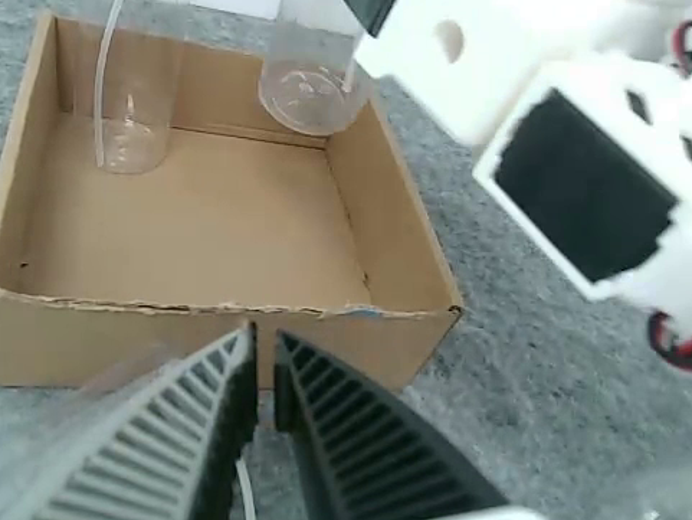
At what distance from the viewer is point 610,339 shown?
0.28 m

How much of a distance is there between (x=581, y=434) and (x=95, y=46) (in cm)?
24.8

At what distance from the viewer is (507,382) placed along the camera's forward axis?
0.25 m

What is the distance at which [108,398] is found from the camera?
8.26 inches

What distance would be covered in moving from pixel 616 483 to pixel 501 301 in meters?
0.08

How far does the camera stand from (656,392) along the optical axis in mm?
270

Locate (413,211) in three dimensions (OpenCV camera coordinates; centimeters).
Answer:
(2.8, -2.0, 26.9)

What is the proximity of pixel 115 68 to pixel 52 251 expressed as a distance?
3.26 inches

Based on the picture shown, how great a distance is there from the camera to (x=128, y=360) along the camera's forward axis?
0.692ft

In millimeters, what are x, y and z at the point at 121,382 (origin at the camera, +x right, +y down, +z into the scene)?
(-73, 40, 212)

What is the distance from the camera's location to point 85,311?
19.0cm

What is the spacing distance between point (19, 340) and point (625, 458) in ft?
0.70

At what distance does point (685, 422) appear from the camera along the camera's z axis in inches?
10.39

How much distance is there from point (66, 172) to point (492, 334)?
202mm

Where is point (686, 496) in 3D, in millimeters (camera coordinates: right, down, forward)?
(125, 86, 244)

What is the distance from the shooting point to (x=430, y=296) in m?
0.25

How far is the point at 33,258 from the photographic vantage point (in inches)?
10.12

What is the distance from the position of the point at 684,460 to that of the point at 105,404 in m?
0.21
